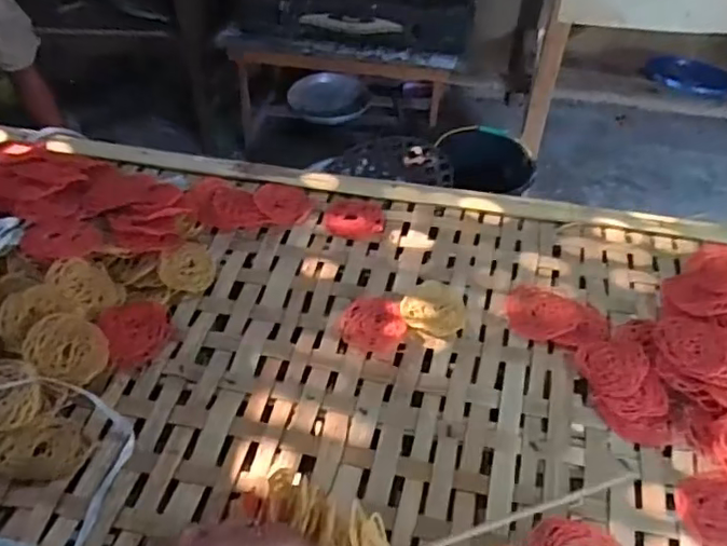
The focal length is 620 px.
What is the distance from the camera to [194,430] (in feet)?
1.79

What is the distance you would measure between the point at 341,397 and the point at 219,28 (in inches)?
75.83

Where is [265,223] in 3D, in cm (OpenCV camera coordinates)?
(-10.8, -5.4, 69.1)

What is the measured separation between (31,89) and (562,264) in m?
2.00

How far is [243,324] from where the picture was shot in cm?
62.2

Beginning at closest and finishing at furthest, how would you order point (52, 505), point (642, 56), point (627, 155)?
point (52, 505), point (642, 56), point (627, 155)

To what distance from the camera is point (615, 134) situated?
2548 millimetres

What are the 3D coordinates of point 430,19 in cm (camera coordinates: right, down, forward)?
(22.6, -84.7, 208.9)

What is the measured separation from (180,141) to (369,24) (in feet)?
2.85

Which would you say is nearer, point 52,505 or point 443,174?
point 52,505

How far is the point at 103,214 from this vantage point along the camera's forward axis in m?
0.66

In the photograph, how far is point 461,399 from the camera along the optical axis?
22.47 inches

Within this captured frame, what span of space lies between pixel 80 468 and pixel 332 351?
0.24m

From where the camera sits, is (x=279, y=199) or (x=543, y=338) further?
(x=279, y=199)

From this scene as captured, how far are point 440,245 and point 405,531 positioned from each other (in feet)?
1.03

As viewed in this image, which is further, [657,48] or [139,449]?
[657,48]

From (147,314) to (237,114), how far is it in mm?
1817

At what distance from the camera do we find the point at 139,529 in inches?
19.22

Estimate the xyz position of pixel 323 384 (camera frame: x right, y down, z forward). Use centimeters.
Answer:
(-3.7, 10.3, 57.6)

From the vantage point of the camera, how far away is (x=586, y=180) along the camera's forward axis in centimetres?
233.7

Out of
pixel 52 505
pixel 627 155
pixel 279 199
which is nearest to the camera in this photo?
pixel 52 505

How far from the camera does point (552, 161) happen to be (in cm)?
237.3

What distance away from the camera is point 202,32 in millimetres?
2186
